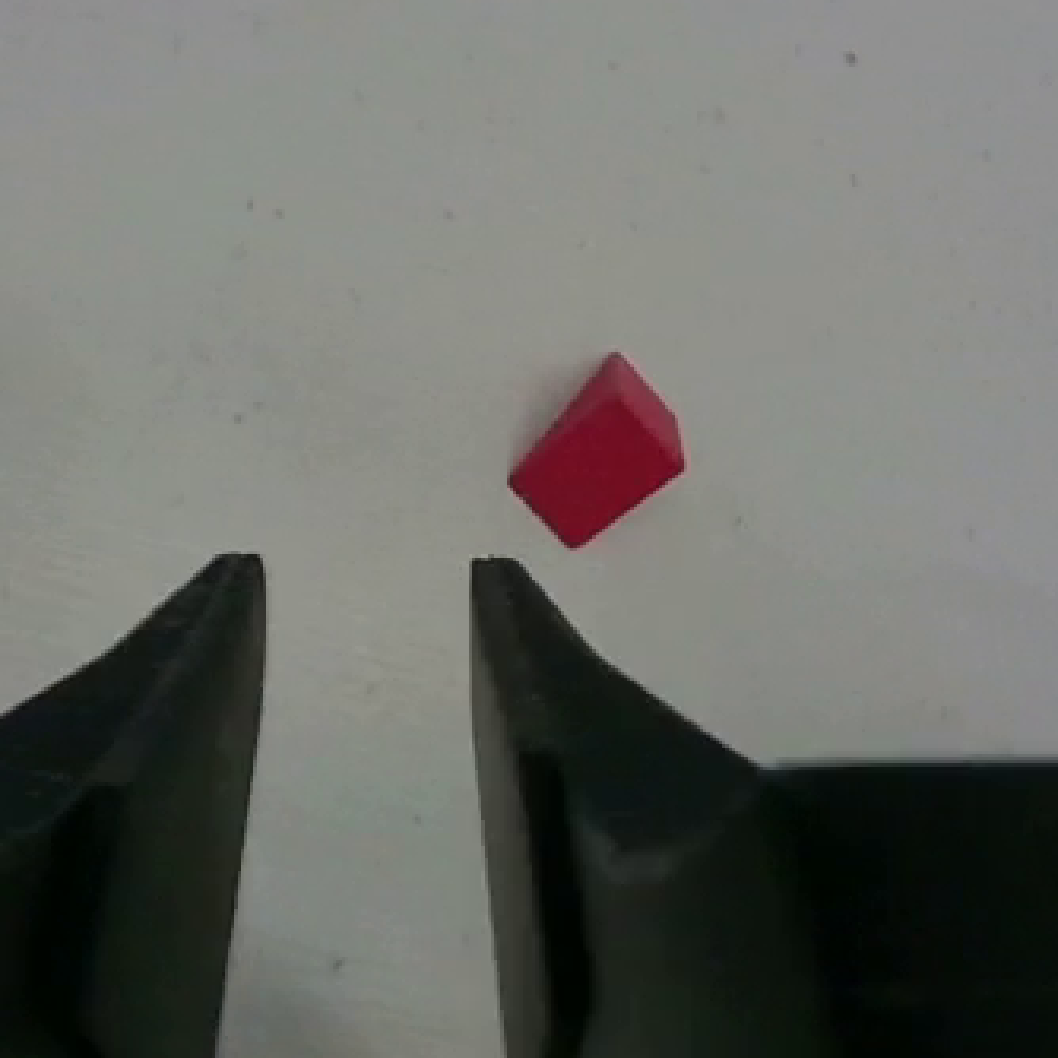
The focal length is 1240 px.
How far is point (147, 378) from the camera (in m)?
0.311
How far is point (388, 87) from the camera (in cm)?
35.8
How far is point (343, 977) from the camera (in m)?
0.304
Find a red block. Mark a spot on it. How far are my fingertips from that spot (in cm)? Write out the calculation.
Where the fingertips would meet: at (357, 641), depth: about 14.8 cm
Red block: at (606, 451), depth: about 34.3 cm
Ahead = object depth - fingertip depth = 34.3 - 14.8 = 19.5 cm
Right of the fingertips: about 5.8 cm
Down from the fingertips: about -2.1 cm
Total distance = sqrt(ahead^2 + right^2 + down^2) = sqrt(19.5^2 + 5.8^2 + (-2.1)^2) = 20.5 cm
